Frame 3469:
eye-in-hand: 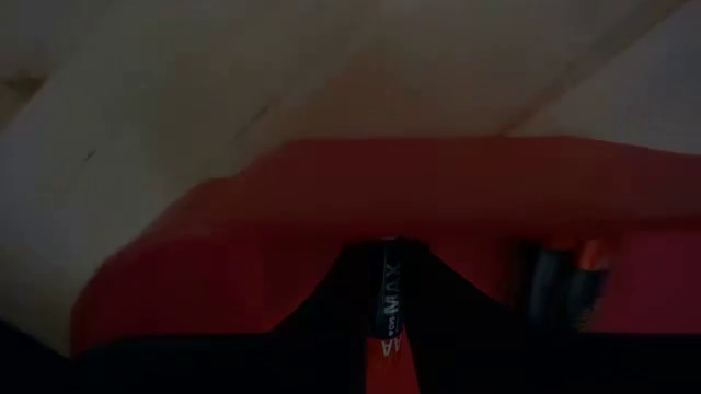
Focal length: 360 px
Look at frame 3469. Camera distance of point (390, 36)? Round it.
around 9 centimetres
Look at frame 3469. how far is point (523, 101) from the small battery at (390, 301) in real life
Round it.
around 7 centimetres
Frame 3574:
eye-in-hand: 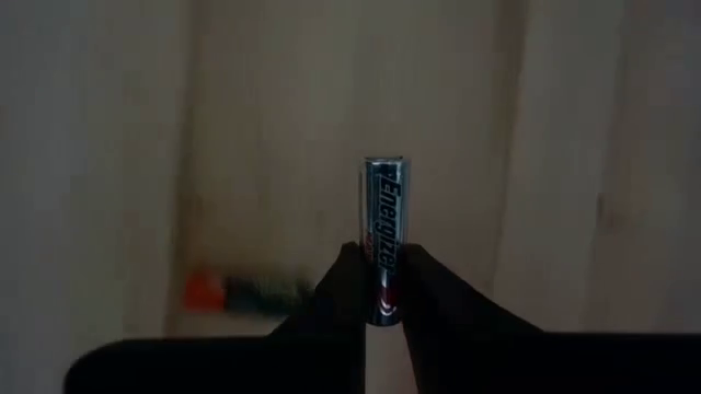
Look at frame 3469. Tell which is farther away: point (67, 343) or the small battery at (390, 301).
point (67, 343)
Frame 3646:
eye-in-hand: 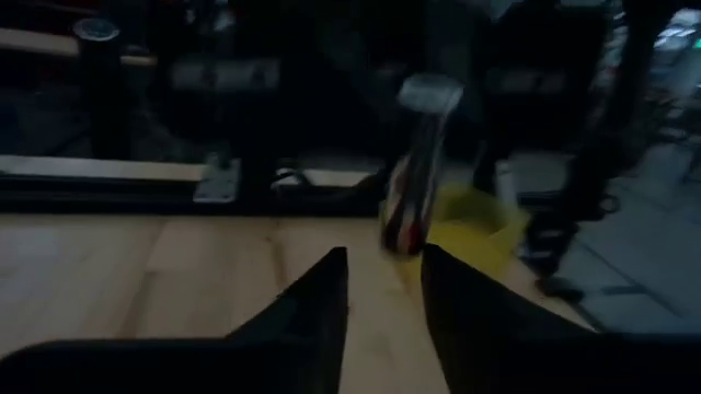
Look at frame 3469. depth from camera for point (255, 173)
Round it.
around 10 centimetres
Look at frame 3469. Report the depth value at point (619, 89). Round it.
around 10 centimetres
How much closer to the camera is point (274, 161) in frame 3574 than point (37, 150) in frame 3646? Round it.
227 centimetres
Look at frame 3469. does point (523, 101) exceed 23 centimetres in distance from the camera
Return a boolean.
false
